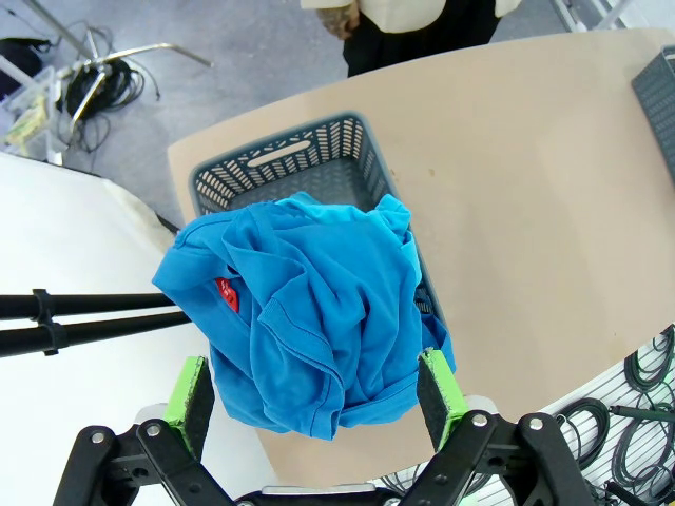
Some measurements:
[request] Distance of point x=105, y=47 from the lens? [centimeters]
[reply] 155.2cm
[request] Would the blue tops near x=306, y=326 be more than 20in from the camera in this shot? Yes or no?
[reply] no
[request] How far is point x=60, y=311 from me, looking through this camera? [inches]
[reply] 13.6in
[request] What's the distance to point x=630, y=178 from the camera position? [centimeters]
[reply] 52.2cm
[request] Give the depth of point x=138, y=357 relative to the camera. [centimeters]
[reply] 76.4cm
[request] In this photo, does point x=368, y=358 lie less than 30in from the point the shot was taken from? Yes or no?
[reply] yes
